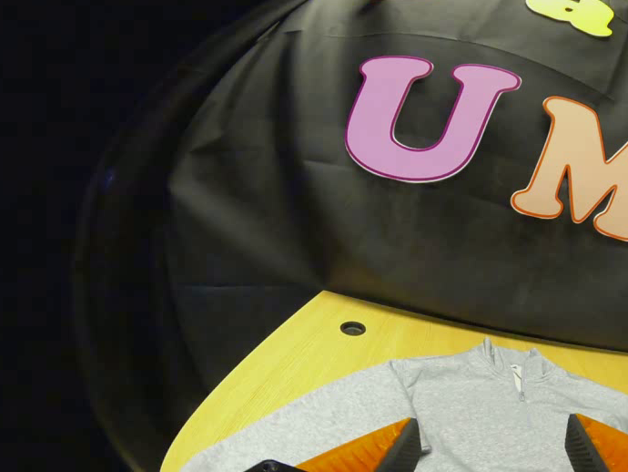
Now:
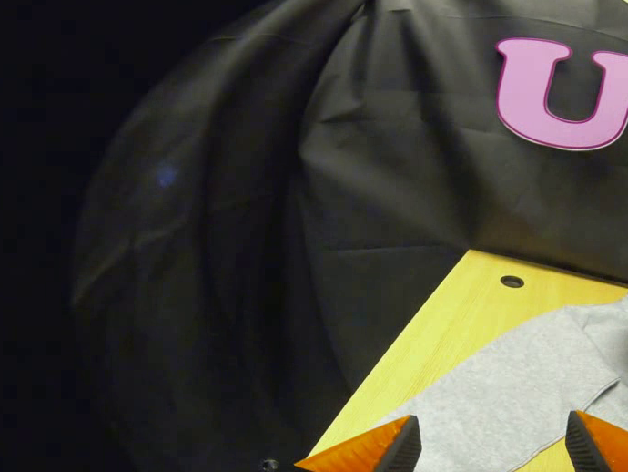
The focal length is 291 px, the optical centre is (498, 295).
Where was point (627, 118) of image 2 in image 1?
[478, 141]
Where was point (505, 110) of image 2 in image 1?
[352, 138]
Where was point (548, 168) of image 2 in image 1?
[393, 202]
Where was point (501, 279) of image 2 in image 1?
[342, 325]
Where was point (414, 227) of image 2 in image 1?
[264, 266]
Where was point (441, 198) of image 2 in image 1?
[289, 235]
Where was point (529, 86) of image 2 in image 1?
[379, 109]
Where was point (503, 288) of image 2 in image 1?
[340, 335]
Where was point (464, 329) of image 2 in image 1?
[280, 382]
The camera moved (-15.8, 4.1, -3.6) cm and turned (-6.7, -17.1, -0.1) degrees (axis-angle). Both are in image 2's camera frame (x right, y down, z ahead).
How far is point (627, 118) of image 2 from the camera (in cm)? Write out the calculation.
Same point in image 1: (478, 141)
Lens distortion: too large to triangulate
Estimated depth ≈ 44.4 cm
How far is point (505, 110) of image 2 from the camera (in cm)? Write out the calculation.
Same point in image 1: (352, 138)
Lens distortion: too large to triangulate
Estimated depth ≈ 48.9 cm
